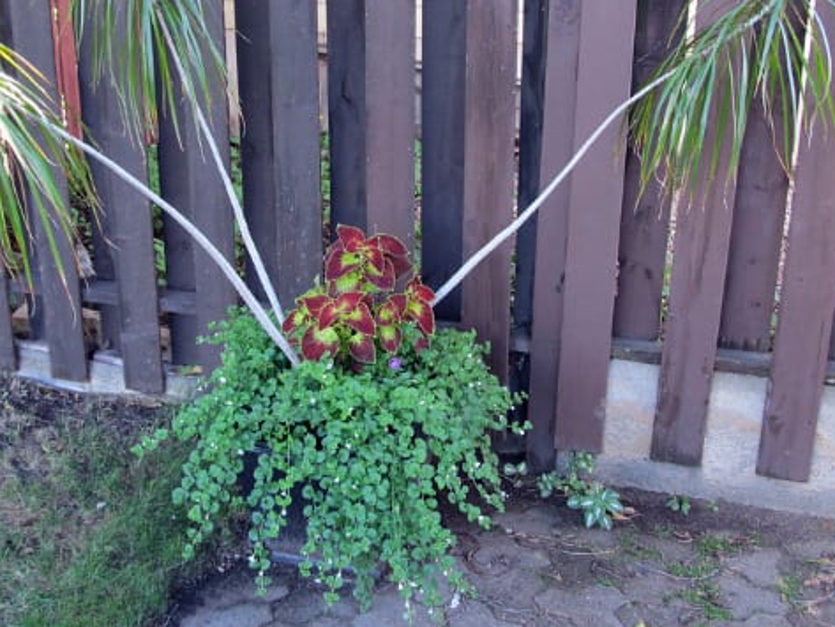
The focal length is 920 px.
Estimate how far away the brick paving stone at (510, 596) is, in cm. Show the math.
Edges: (468, 605), (539, 605)
True size ≈ 17.9 cm
Size in pixels = 539 − 468 = 71 px
Distance from the camera = focal length × true size / size in pixels = 920 × 17.9 / 71 = 231.9 cm
